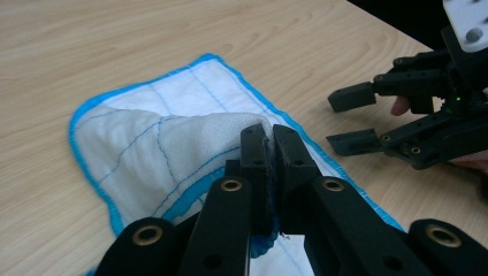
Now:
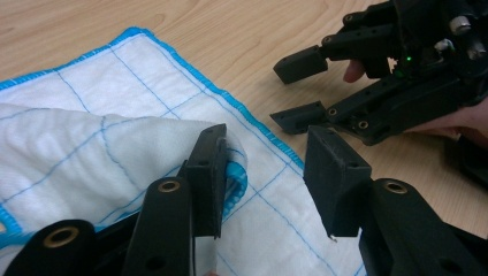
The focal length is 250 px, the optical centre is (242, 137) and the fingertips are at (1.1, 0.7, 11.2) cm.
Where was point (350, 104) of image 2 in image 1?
[402, 132]
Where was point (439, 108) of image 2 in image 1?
[484, 140]
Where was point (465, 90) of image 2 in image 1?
out of view
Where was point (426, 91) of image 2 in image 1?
[473, 124]
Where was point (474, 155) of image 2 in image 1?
out of view
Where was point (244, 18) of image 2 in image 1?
[298, 53]
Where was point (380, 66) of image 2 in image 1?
[426, 103]
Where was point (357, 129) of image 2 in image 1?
[409, 154]
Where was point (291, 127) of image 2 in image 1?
[345, 149]
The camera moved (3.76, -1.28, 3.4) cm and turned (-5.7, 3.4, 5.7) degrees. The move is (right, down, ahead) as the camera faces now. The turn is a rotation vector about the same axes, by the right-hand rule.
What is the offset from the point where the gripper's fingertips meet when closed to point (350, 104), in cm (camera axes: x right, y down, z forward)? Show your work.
In image 1: (402, 132)
Lens distortion: small
Corrected for the turn = (402, 132) rotated by (5.7, -3.4, -5.7) degrees = (381, 93)
Disparity in x = 381 - 350 = 31 px
Pixels from centre = 381 - 242 = 139 px
Depth = (focal length * move right - pixels from centre * move ahead) / disparity = (250 * 3.76 - 139 * 3.4) / 31 = (940 - 472.6) / 31 = 467.4 / 31 = 15.1 cm
Right of the camera = (x - centre x) * depth / focal length = (350 - 242) * 15.1 / 250 = 6.5 cm
Down from the camera = (y - centre y) * depth / focal length = (104 - 137) * 15.1 / 250 = -2.0 cm
From the fingertips = (right, down, depth) - fingertips = (6.5, -2.0, 15.1) - (1.1, 0.7, 11.2) = (5.4, -2.7, 3.9) cm
Between the fingers? no
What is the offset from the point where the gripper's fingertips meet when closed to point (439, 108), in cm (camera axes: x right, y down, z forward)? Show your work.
In image 1: (484, 140)
Lens distortion: small, but there's too little parallax to triangulate reliably
Depth ≈ 13.4 cm
Right of the camera = (x - centre x) * depth / focal length = (439 - 242) * 13.4 / 250 = 10.6 cm
Down from the camera = (y - centre y) * depth / focal length = (108 - 137) * 13.4 / 250 = -1.6 cm
From the fingertips = (right, down, depth) - fingertips = (10.6, -1.6, 13.4) - (1.1, 0.7, 11.2) = (9.5, -2.3, 2.2) cm
Between the fingers? no
